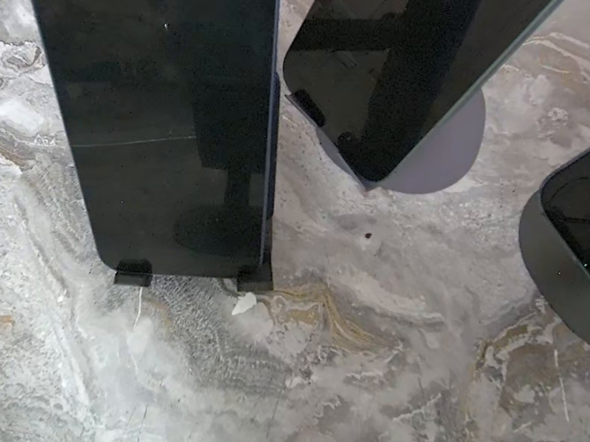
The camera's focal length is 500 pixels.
Query: Tell me the depth offset from the spot at (x=243, y=10) to the spot at (x=122, y=199). No need to be exact.
Result: 5 centimeters
Query: Distance between the spot at (x=243, y=10) and the spot at (x=100, y=39) please
No need to be exact.
Result: 4 centimeters
Query: how far is the spot at (x=162, y=50) from the spot at (x=122, y=199) in real life
No need to be exact.
Result: 6 centimeters
Query: What's the z-distance of the spot at (x=162, y=50) from the camera? No need to be exact.
Result: 14 centimeters
Query: How far is the spot at (x=59, y=303) from me, looking through this camera? No need to be exact.
Result: 22 centimeters
